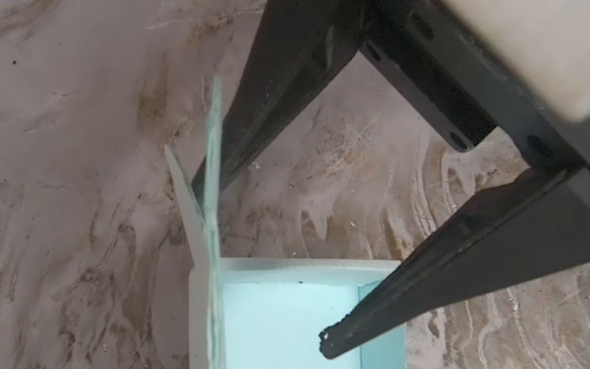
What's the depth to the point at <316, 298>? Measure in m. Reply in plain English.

Roughly 0.266 m.

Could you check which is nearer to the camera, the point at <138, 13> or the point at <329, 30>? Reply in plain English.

The point at <329, 30>, by the look of it.

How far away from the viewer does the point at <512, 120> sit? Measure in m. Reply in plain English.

Close to 0.132 m.

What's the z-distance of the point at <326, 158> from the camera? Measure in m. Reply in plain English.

I'd say 0.326 m.

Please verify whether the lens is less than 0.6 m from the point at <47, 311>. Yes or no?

Yes

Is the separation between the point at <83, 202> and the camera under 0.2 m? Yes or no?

No

